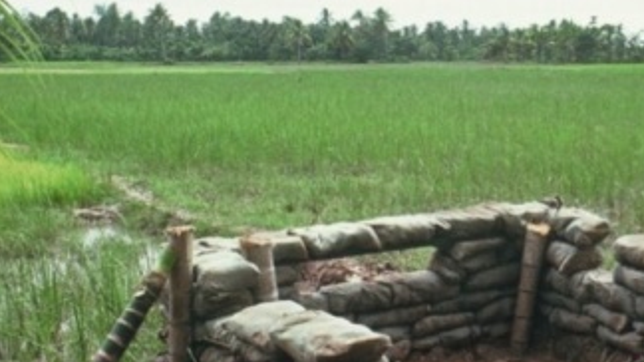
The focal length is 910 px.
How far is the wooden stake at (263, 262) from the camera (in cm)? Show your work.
Endpoints: (252, 233), (275, 300)
Real size ~ 38.3 cm
Size in pixels = sqrt((275 - 252)**2 + (300 - 233)**2) = 71 px
Depth = focal length * real size / size in pixels = 910 * 38.3 / 71 = 490.9 cm
